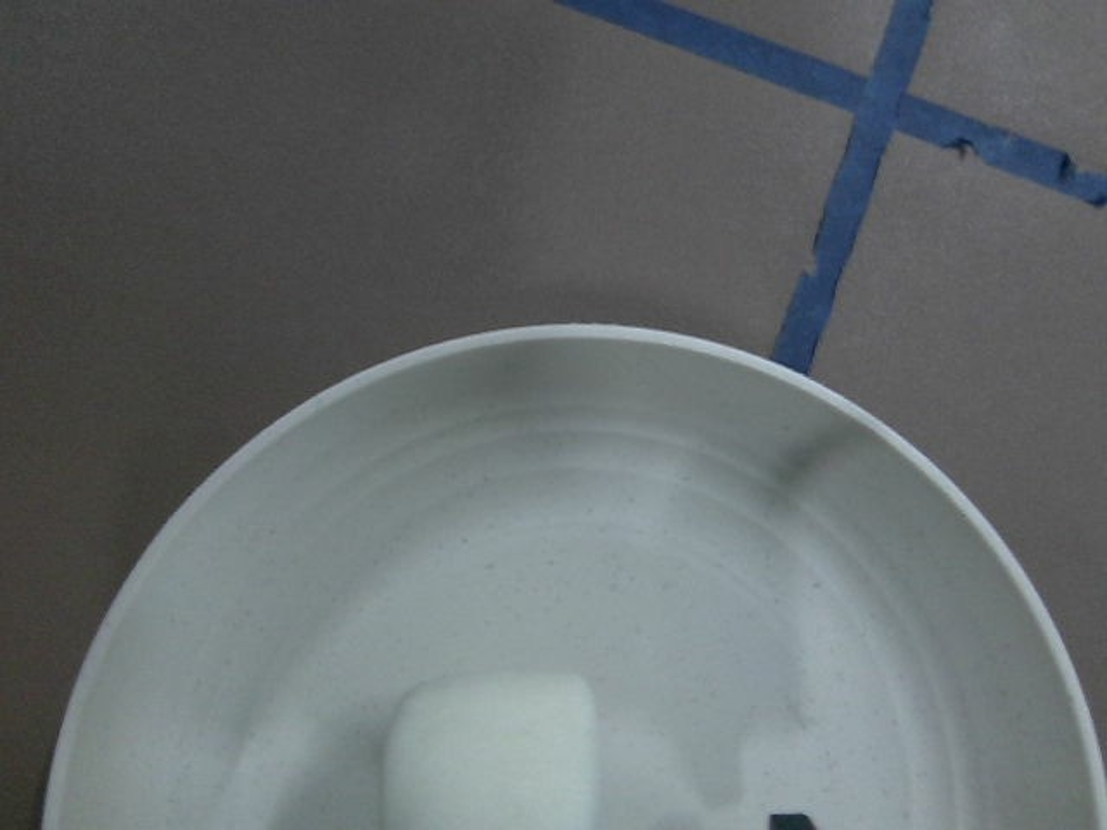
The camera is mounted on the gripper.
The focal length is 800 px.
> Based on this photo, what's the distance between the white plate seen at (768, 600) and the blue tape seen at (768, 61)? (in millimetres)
About 130 mm
